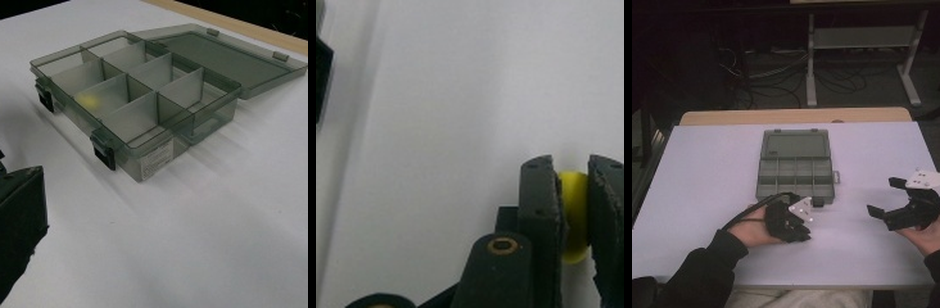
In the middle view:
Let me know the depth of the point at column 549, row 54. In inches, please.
From the viewpoint of this photo, the point at column 549, row 54 is 5.2 inches away.

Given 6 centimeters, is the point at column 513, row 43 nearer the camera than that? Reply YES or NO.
NO

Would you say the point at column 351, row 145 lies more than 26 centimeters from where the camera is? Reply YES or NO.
NO

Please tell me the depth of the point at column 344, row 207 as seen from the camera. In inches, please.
From where the picture was taken, the point at column 344, row 207 is about 5.2 inches away.

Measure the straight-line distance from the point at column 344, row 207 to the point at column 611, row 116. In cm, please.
Between the point at column 344, row 207 and the point at column 611, row 116, the distance is 9.4 centimeters.

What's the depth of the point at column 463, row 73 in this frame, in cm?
The point at column 463, row 73 lies at roughly 13.7 centimeters from the camera.

